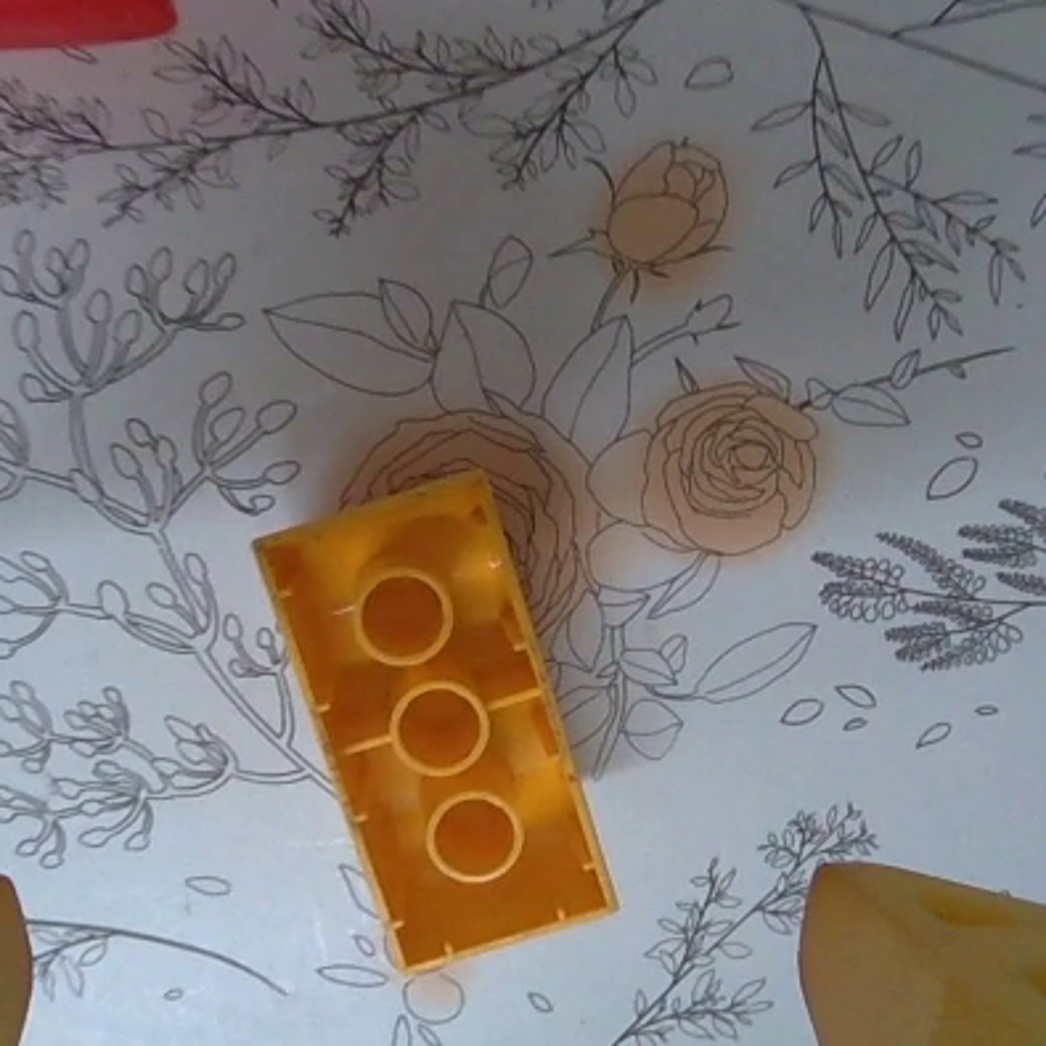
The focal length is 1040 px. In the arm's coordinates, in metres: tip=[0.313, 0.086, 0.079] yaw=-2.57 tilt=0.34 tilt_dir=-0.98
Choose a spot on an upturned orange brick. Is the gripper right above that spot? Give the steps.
Upturned orange brick: at (430, 721)
Spot straight below the gripper: (416, 759)
Offset right in the picture ≈ 0.001 m
Offset up in the picture ≈ 0.004 m
Picture right, in the arm's axes = (cos(yaw), sin(yaw)) = (cos(-2.57), sin(-2.57)) = (-0.841, -0.541)
Picture up, in the arm's axes = (-sin(yaw), cos(yaw)) = (0.541, -0.841)
Move = offset right × picture right + offset up × picture up = 0.001 × (-0.841, -0.541) + 0.004 × (0.541, -0.841) = (0.001, -0.004) m
Target = tip + move = (0.313, 0.086) + (0.001, -0.004) = (0.314, 0.082) m
Distance to move = √(0.001² + (-0.004)²) = 0.004 m
Lined up (within 0.02 m)? 0.004 < 0.02, so yes
